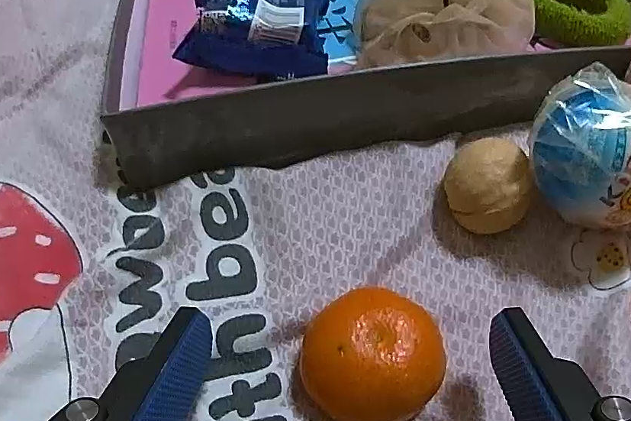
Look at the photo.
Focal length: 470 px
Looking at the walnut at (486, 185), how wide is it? 1.2 inches
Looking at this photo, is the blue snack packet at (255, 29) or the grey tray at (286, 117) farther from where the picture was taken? the blue snack packet
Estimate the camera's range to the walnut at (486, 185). 5.8 inches
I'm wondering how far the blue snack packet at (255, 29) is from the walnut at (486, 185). 4.3 inches
